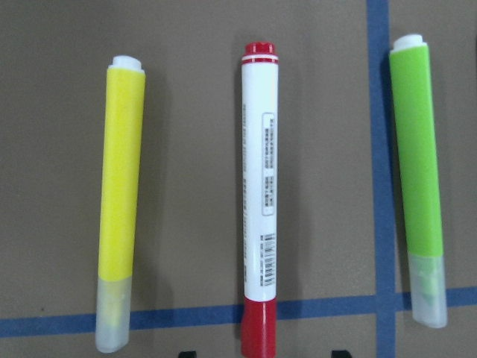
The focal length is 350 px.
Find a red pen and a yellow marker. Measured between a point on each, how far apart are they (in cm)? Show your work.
Red pen: at (260, 202), depth ≈ 14.9 cm
Yellow marker: at (120, 194), depth ≈ 14.9 cm
Difference across the image ≈ 6.0 cm
Depth difference = 14.9 - 14.9 = 0.0 cm
Distance = sqrt(difference across the image^2 + depth difference^2) = sqrt(6.0^2 + 0.0^2) = 6.0 cm
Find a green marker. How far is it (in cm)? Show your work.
Position in the image: (417, 180)
Opposite edges: (407, 35), (429, 327)
Size in pixels = sqrt((429 - 407)^2 + (327 - 35)^2) = 293 px
Actual size ≈ 13.2 cm
Distance from the camera = focal length * actual size / size in pixels = 350 * 13.2 / 293 = 15.8 cm
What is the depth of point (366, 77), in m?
0.16
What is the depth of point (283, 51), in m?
0.15
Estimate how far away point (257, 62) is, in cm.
14.3
